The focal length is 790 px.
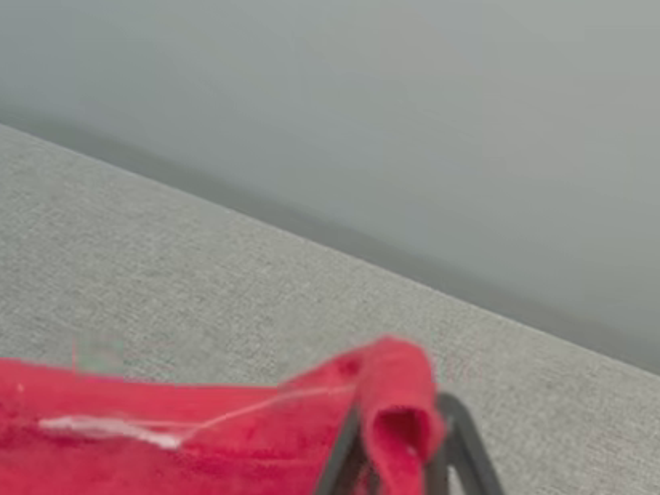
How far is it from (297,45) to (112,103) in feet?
0.79

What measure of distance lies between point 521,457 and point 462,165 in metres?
0.27

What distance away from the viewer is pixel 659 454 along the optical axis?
30.4 cm

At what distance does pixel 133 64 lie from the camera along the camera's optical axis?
67.8cm

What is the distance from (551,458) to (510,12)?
261mm

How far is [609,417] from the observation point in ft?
1.04

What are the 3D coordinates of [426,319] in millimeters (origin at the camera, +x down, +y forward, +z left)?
(33, 358, -45)

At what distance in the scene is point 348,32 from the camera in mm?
524

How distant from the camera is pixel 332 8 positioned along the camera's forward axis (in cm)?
52.1

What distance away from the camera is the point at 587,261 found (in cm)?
52.0

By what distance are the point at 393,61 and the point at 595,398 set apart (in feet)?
0.89

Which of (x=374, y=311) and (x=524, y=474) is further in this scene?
(x=374, y=311)

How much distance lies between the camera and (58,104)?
2.567 feet

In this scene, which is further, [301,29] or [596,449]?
[301,29]

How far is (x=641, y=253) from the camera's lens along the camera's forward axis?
49.1 cm

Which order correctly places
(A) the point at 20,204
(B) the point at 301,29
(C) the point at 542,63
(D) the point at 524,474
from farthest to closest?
(B) the point at 301,29
(C) the point at 542,63
(A) the point at 20,204
(D) the point at 524,474

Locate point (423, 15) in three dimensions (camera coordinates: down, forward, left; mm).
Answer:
(-136, 483, -56)

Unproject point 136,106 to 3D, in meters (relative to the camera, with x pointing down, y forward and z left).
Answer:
(-0.119, 0.709, 0.165)

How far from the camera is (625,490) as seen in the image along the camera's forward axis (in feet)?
0.95

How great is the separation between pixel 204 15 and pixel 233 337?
32.7 cm

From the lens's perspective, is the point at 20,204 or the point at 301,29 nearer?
the point at 20,204

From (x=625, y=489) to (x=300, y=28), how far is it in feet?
1.23

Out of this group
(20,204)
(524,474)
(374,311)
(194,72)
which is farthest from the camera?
(194,72)
